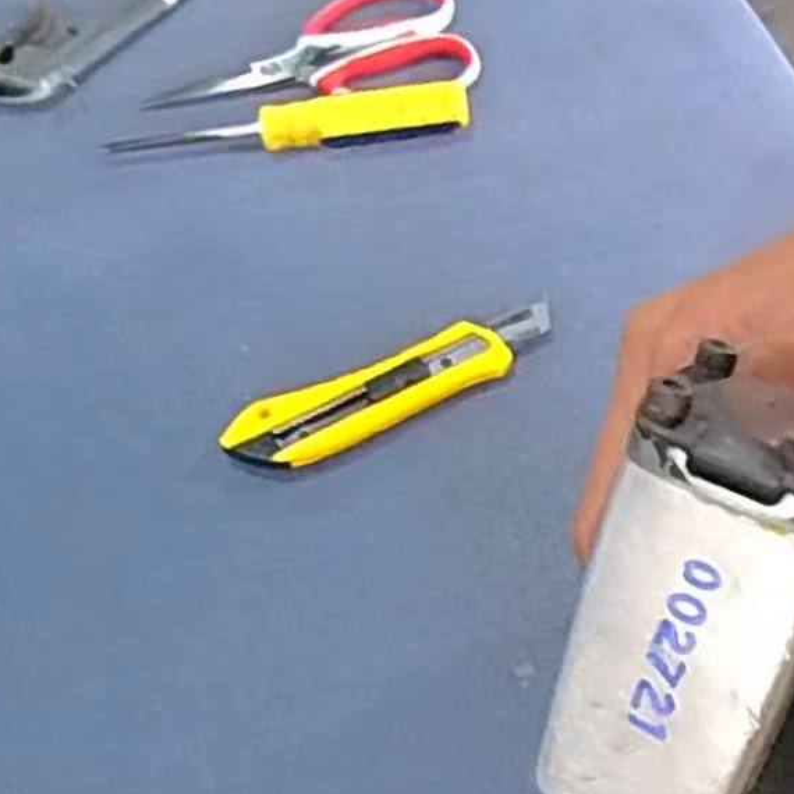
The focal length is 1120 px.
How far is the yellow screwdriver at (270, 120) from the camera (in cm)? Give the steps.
Edges: (107, 151), (471, 100)
Physical size across the line of sight ≈ 20.1 cm
Size in the image = √((471 - 107)² + (151 - 100)²) = 368 px
Distance = focal length · physical size / size in the image = 1120 · 20.1 / 368 = 61.2 cm
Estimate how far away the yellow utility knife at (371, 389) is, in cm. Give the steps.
Edges: (224, 452), (551, 323)
Physical size across the line of sight ≈ 16.9 cm
Size in the image = √((551 - 224)² + (452 - 323)²) = 352 px
Distance = focal length · physical size / size in the image = 1120 · 16.9 / 352 = 53.8 cm
